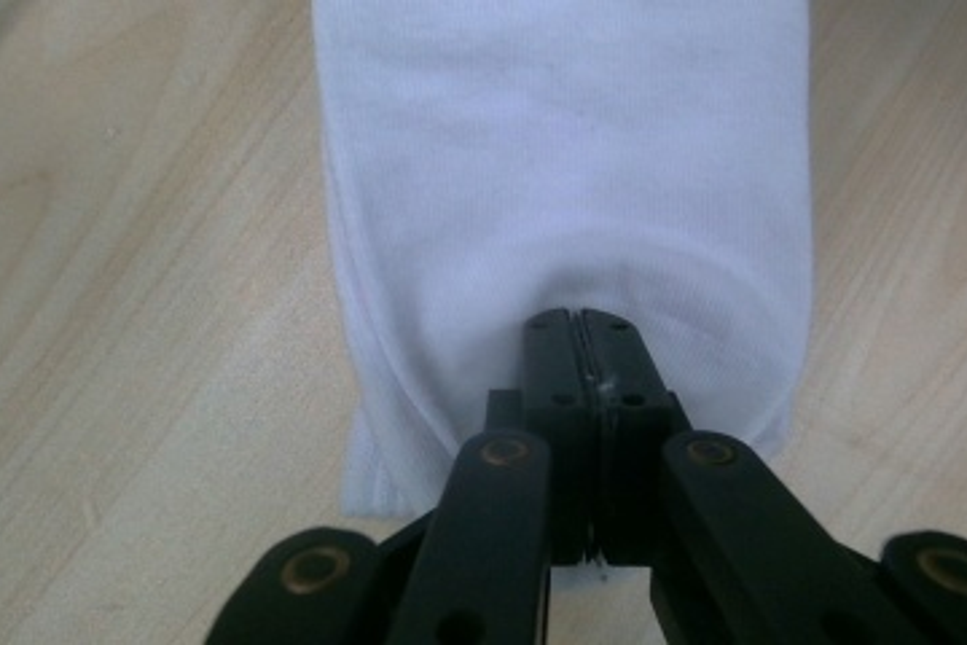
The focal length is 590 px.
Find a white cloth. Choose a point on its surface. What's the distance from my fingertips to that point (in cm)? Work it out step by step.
Where the fingertips would meet: pixel (568, 361), depth ≈ 11.4 cm
White cloth: pixel (554, 173), depth ≈ 11.0 cm
Forward = object depth - fingertip depth = 11.0 - 11.4 = -0.4 cm
Right of the fingertips ≈ -0.3 cm
Down from the fingertips ≈ -3.6 cm
Total distance = sqrt(forward^2 + right^2 + down^2) = sqrt((-0.4)^2 + (-0.3)^2 + (-3.6)^2) = 3.6 cm
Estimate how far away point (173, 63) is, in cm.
11.5
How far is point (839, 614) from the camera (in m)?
0.045
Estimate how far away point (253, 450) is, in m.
0.115
